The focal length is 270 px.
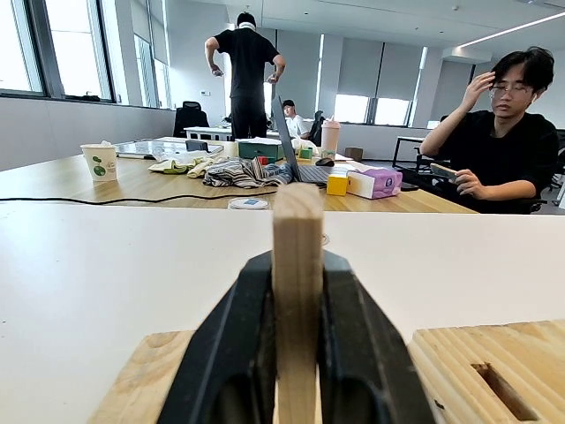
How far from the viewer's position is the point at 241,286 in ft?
0.229

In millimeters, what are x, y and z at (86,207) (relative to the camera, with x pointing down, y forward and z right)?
(-36, 368, -281)

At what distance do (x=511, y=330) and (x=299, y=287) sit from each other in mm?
162

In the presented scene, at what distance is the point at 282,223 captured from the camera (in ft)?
0.207

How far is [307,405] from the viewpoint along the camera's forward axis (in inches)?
3.33

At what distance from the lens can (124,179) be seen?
580 millimetres

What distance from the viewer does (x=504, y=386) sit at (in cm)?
12.7

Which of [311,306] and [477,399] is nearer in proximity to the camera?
[311,306]

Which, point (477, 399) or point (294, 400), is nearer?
point (294, 400)

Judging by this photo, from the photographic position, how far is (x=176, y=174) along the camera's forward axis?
0.653 meters

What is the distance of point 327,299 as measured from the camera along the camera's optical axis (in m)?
0.067

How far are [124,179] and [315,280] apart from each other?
0.644 m

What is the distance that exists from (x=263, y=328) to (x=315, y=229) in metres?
0.026

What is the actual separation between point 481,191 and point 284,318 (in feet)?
3.259

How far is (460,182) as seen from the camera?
2.809 feet

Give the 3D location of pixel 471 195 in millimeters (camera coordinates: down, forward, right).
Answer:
(-121, 861, 575)

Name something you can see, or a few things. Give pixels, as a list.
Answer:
- ceiling strip light (511,30)

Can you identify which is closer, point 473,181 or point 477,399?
point 477,399
